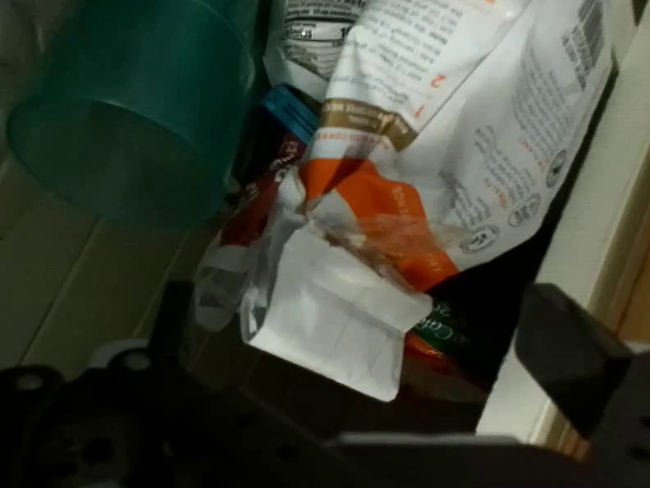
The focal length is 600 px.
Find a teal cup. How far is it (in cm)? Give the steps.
Position in the image: (125, 125)
Edge pixels: (57, 35), (239, 137)
Span in the image = sqrt((239 - 57)**2 + (137 - 35)**2) = 209 px
Actual span ~ 7.6 cm
Depth = focal length * actual span / span in the image = 600 * 7.6 / 209 = 21.8 cm
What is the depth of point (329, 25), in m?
0.283
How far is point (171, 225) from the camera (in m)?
0.261
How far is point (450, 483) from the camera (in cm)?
8.7
